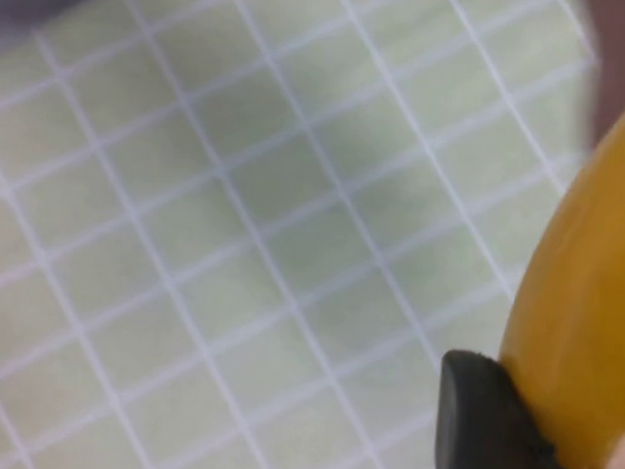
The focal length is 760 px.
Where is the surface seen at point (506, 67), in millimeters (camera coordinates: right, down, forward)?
(100, -86, 398)

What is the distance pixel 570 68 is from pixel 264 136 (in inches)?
6.38

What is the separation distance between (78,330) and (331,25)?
0.660ft

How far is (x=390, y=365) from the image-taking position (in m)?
0.370

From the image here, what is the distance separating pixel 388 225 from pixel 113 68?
0.162m

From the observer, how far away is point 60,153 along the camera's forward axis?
38.7 centimetres

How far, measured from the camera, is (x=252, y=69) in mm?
396

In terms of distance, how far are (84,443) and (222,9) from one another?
0.229m

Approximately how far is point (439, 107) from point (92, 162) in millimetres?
179

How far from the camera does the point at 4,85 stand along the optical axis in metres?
0.393

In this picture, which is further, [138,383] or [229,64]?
[229,64]

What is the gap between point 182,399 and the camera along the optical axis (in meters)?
0.367

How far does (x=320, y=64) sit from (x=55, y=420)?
221 millimetres

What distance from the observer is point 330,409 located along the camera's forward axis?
1.203 ft

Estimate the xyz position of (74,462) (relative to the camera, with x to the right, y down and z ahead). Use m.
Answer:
(-0.114, 0.109, 0.362)

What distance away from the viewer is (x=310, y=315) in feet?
1.228

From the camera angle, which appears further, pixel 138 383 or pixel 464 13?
pixel 464 13

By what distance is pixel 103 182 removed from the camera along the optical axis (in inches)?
15.15

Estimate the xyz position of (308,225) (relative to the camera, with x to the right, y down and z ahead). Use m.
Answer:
(-0.002, -0.005, 0.382)

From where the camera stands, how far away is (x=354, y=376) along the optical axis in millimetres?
369

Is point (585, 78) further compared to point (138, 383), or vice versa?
point (585, 78)
